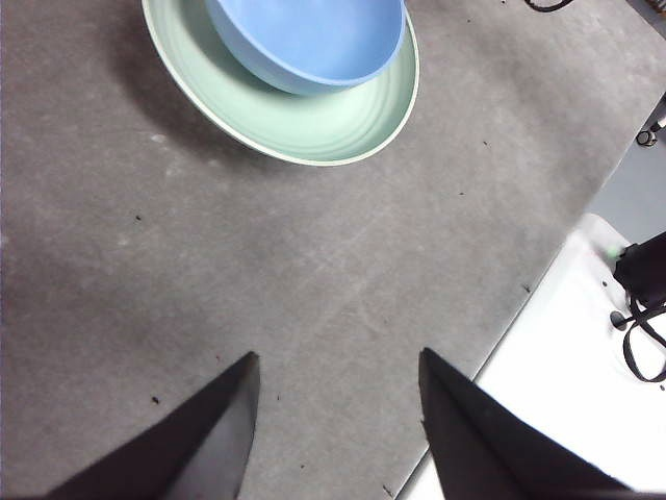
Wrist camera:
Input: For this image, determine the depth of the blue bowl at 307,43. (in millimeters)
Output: 385 millimeters or so.
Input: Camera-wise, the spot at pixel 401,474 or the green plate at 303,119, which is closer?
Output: Looks like the spot at pixel 401,474.
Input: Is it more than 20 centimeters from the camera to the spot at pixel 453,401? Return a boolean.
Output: False
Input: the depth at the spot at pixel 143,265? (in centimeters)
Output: Its depth is about 31.1 centimeters.
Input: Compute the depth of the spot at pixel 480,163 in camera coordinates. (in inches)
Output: Depth: 18.9 inches.
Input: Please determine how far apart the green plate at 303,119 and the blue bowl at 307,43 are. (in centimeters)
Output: My estimate is 6.1 centimeters.
